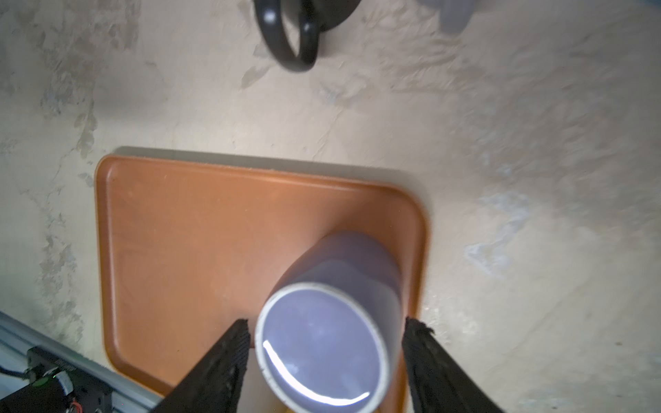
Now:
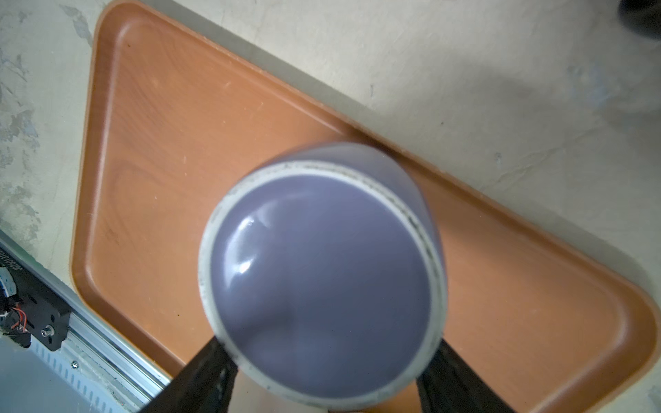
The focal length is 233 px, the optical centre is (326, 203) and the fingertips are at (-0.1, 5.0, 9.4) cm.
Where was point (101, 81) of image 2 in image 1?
[102, 206]
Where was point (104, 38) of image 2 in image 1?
[99, 181]
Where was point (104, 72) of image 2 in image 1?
[103, 200]
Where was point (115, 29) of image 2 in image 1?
[104, 174]
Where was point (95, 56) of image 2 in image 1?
[96, 193]
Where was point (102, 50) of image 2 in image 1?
[100, 188]
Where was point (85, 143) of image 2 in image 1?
[99, 247]
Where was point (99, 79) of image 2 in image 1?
[101, 205]
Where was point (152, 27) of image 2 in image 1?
[122, 164]
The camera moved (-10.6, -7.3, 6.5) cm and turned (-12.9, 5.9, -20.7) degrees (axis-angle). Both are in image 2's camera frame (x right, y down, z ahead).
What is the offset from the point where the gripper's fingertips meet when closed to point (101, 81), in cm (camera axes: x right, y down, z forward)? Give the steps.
Same point in image 1: (102, 206)
Lens distortion: small
With the camera's turn undone = (102, 206) rotated by (12.9, -5.9, 20.7) degrees = (59, 50)
Disparity in x = 59 − 101 = -42 px
Pixels from centre = 59 − 326 = -267 px
Depth = (focal length × move right − pixels from centre × move ahead) ÷ disparity = (233 × (-10.6) − (-267) × 6.5) ÷ (-42) = (-2469.8 − (-1735.5)) ÷ (-42) = -734.3 ÷ (-42) = 17.5 cm
Right of the camera ≈ -17.0 cm
Down from the camera ≈ -8.6 cm
Offset = (right, down, depth) − fingertips = (-17.0, -8.6, 17.5) − (-0.1, 5.0, 9.4) = (-16.9, -13.6, 8.1) cm
Between the fingers? no
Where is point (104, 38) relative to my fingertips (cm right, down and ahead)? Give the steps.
Same point in image 1: (99, 181)
Lens distortion: small
With the camera's turn undone = (99, 181) rotated by (12.9, -5.9, 20.7) degrees = (59, 17)
Disparity in x = 59 − 104 = -45 px
Pixels from centre = 59 − 326 = -267 px
Depth = (focal length × move right − pixels from centre × move ahead) ÷ disparity = (233 × (-10.6) − (-267) × 6.5) ÷ (-45) = (-2469.8 − (-1735.5)) ÷ (-45) = -734.3 ÷ (-45) = 16.3 cm
Right of the camera ≈ -15.7 cm
Down from the camera ≈ -10.9 cm
Offset = (right, down, depth) − fingertips = (-15.7, -10.9, 16.3) − (-0.1, 5.0, 9.4) = (-15.6, -15.9, 6.9) cm
Between the fingers? no
